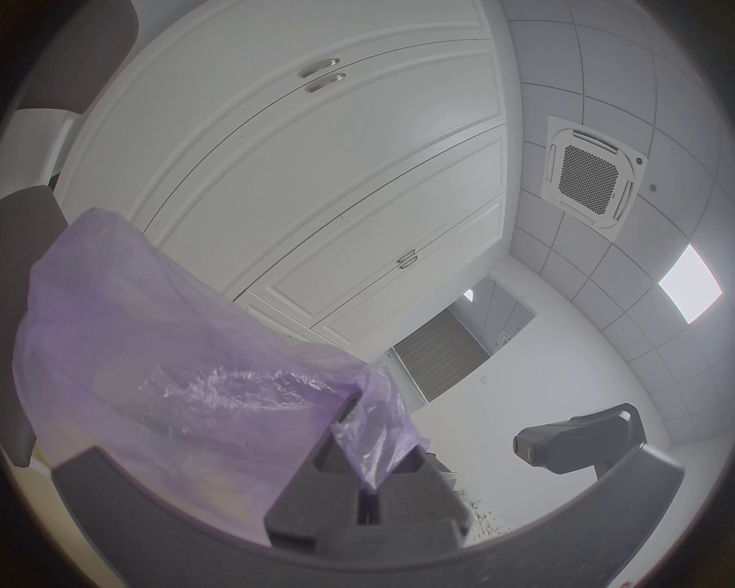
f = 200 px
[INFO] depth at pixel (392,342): 2.73 meters.
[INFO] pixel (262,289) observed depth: 0.71 meters.
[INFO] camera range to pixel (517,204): 1.91 meters.
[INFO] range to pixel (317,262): 0.74 meters.
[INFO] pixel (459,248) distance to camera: 1.08 meters.
